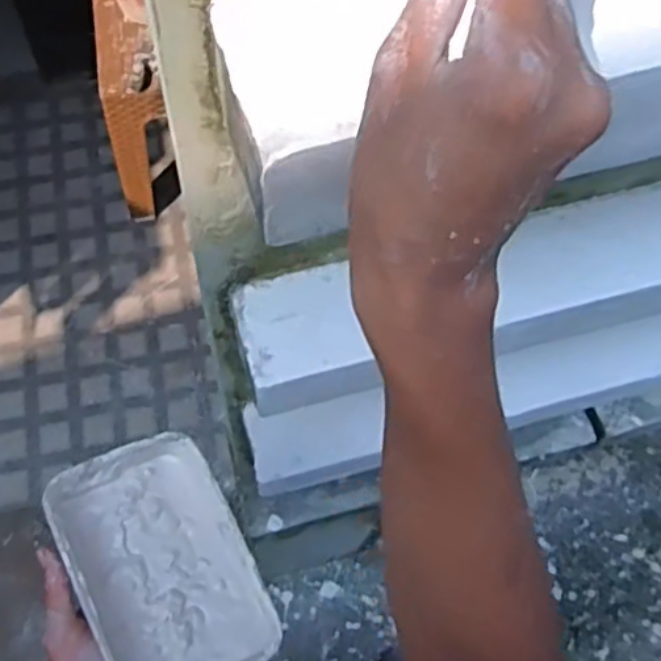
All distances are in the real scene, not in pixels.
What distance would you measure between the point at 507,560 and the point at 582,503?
55.85 inches

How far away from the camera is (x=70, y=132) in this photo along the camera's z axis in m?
2.12

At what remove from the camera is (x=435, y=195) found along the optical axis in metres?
0.23

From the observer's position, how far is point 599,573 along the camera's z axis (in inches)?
63.20

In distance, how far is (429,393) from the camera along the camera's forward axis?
29.1cm

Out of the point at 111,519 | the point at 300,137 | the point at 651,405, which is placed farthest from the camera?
the point at 651,405

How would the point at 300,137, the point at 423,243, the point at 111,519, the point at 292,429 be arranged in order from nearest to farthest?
the point at 423,243 < the point at 300,137 < the point at 111,519 < the point at 292,429

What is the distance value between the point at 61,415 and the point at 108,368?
156 mm

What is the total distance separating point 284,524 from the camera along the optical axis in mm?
1072

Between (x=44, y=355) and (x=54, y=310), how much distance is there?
126mm

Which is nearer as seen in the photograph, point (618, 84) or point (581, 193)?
point (618, 84)

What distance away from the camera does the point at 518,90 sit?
202mm

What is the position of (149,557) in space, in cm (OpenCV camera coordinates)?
(-12.9, 16.1, 51.7)

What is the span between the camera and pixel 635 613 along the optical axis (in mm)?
1585

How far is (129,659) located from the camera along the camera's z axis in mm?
488

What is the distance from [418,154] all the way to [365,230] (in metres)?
0.04

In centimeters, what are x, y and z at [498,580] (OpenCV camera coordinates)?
(7.5, 11.2, 34.2)

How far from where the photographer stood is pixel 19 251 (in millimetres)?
1879

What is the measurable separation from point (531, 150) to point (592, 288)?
43.5cm

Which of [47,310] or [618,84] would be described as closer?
[618,84]

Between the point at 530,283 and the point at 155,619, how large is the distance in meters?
0.39

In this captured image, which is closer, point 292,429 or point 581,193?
point 581,193

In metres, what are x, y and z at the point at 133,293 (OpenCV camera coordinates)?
(-0.507, -0.095, 1.839)
